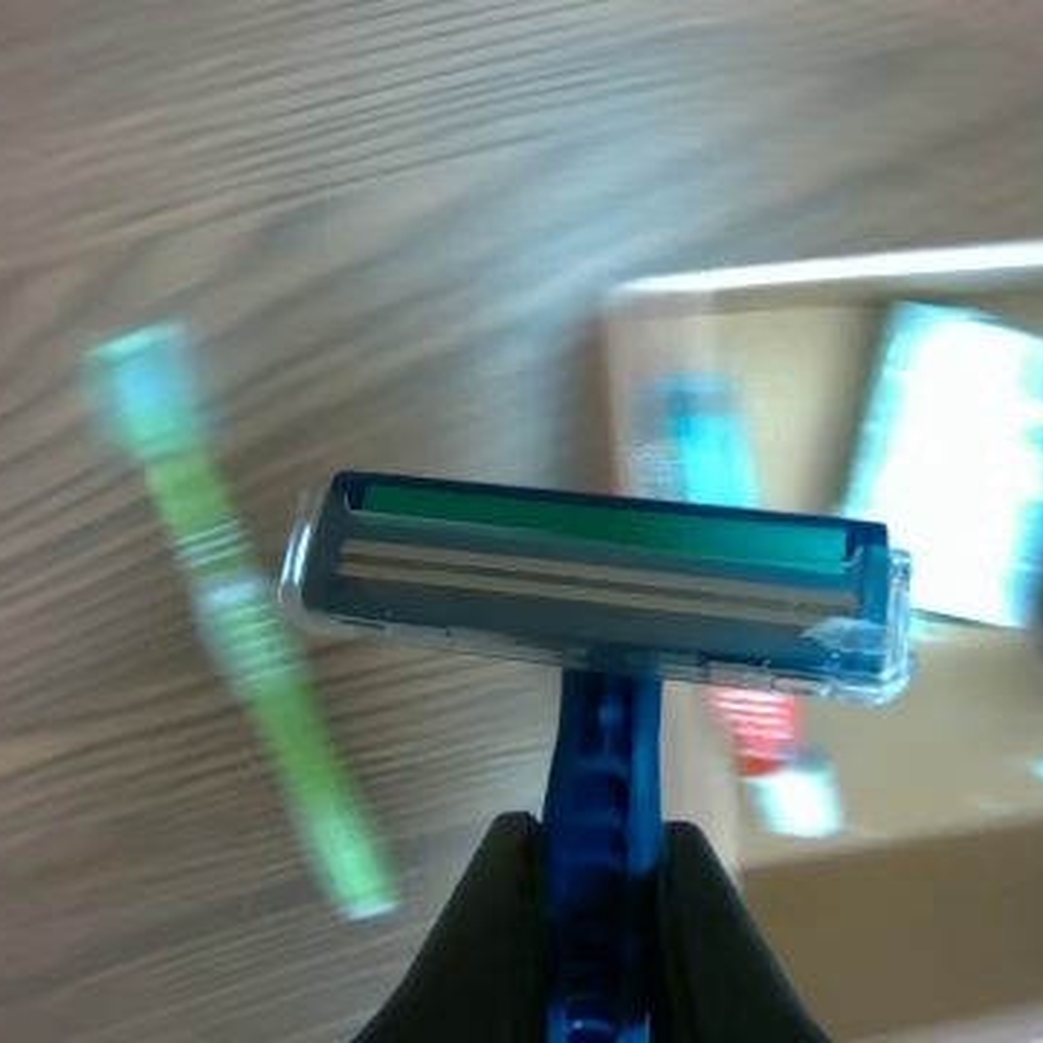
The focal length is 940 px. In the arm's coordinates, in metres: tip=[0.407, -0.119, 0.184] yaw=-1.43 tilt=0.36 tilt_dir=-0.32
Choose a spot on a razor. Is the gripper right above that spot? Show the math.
Razor: pixel (638, 592)
Going straight down, the gripper lands at: (604, 856)
Offset right in the picture ≈ 0.002 m
Offset up in the picture ≈ 0.029 m
Picture right, in the arm's axes = (cos(yaw), sin(yaw)) = (cos(-1.43), sin(-1.43)) = (0.140, -0.990)
Picture up, in the arm's axes = (-sin(yaw), cos(yaw)) = (0.990, 0.140)
Move = offset right × picture right + offset up × picture up = 0.002 × (0.140, -0.990) + 0.029 × (0.990, 0.140) = (0.029, 0.002) m
Target = tip + move = (0.407, -0.119) + (0.029, 0.002) = (0.436, -0.117) m
Distance to move = √(0.029² + 0.002²) = 0.029 m
Lined up (within 0.02 m)? 0.029 ≥ 0.02, so no
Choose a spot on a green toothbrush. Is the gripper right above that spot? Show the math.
Green toothbrush: pixel (140, 386)
Going straight down, the gripper lands at: (604, 856)
Offset right in the picture ≈ -0.100 m
Offset up in the picture ≈ 0.048 m
Picture right, in the arm's axes = (cos(yaw), sin(yaw)) = (cos(-1.43), sin(-1.43)) = (0.140, -0.990)
Picture up, in the arm's axes = (-sin(yaw), cos(yaw)) = (0.990, 0.140)
Move = offset right × picture right + offset up × picture up = -0.100 × (0.140, -0.990) + 0.048 × (0.990, 0.140) = (0.034, 0.106) m
Target = tip + move = (0.407, -0.119) + (0.034, 0.106) = (0.441, -0.013) m
Distance to move = √(0.034² + 0.106²) = 0.111 m
Lined up (within 0.02 m)? 0.111 ≥ 0.02, so no
